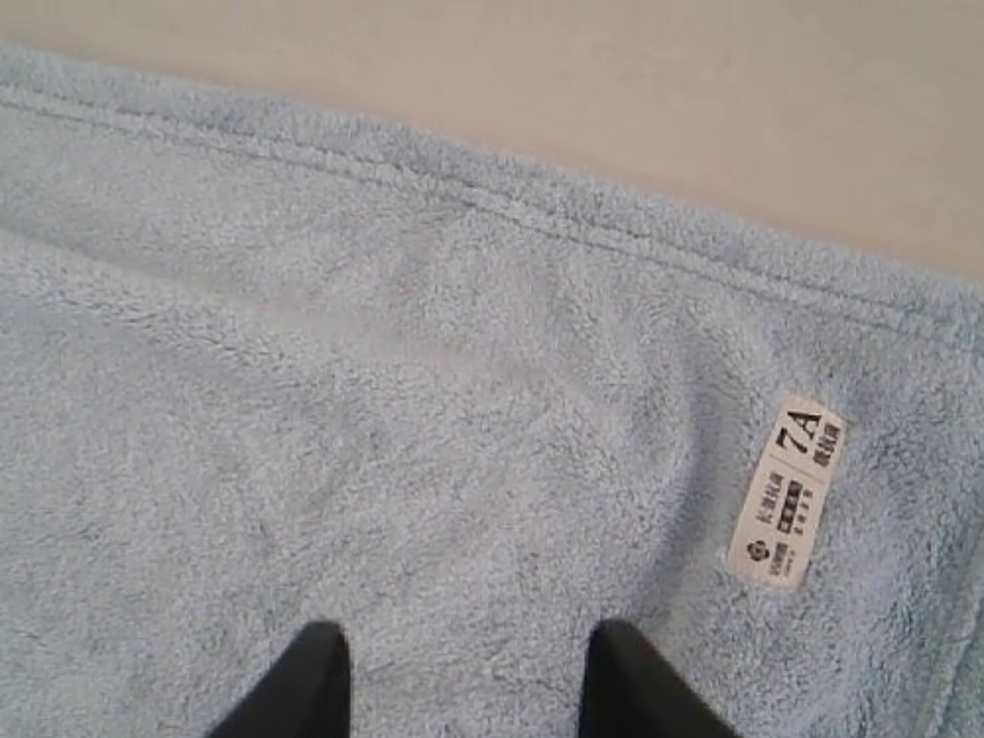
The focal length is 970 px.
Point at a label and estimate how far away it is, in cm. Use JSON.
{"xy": [774, 542], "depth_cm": 26.4}
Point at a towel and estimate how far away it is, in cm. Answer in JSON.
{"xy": [223, 369], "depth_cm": 29.7}
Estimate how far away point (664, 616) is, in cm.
26.1
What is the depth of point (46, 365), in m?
0.303
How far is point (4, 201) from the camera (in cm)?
32.3
